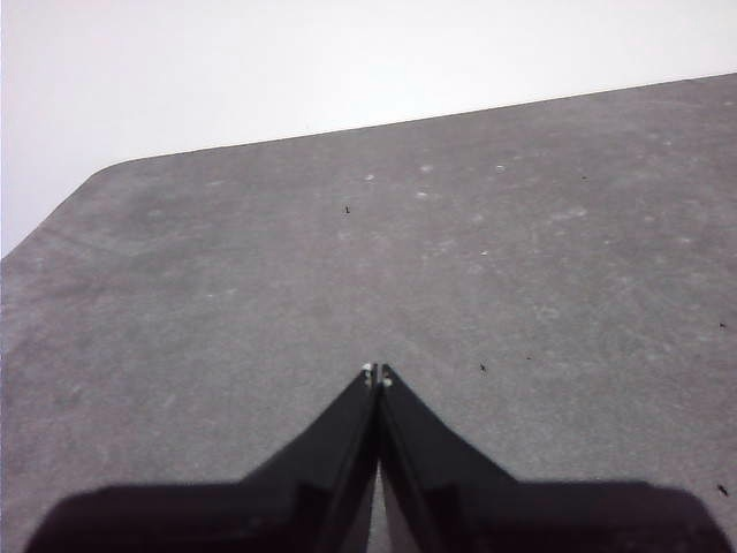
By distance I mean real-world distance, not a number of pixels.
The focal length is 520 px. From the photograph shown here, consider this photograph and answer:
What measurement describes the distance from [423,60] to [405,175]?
22.3 cm

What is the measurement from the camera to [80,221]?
0.580 meters

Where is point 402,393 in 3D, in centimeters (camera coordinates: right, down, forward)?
(0.5, 2.5, 11.1)

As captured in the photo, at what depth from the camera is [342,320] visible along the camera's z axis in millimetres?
366

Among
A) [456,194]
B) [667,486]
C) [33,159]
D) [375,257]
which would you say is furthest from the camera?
[33,159]

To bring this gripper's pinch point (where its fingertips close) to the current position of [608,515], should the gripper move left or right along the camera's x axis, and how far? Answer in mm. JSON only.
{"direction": "right", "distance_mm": 24}

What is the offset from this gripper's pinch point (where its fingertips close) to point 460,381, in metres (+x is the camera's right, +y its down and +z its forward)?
(0.048, 0.034, 0.169)

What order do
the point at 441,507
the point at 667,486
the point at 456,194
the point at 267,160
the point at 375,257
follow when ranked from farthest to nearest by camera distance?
1. the point at 267,160
2. the point at 456,194
3. the point at 375,257
4. the point at 667,486
5. the point at 441,507

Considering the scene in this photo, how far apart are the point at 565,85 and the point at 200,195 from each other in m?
0.522

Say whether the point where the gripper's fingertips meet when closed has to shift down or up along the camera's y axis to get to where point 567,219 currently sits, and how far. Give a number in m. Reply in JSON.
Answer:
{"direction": "up", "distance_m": 0.077}

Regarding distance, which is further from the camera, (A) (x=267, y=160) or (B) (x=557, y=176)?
(A) (x=267, y=160)

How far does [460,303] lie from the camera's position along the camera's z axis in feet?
1.202

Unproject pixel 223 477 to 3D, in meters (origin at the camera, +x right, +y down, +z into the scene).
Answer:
(-0.077, 0.101, 0.266)

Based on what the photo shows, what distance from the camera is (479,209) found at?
1.599 feet

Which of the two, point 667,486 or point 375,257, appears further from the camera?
point 375,257

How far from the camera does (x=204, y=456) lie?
0.278 meters

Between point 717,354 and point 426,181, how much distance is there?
0.331 metres

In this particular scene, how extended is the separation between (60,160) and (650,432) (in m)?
0.777

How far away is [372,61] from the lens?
702 millimetres

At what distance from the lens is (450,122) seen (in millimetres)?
724

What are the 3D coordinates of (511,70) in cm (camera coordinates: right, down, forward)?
(18.7, -28.6, 72.6)

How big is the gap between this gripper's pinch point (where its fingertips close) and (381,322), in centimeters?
22.6

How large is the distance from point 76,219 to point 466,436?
515 millimetres

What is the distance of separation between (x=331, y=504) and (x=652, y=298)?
12.94 inches

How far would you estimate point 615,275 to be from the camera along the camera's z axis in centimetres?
37.2

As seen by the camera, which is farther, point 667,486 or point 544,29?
point 544,29

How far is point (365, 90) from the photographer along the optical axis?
0.720 meters
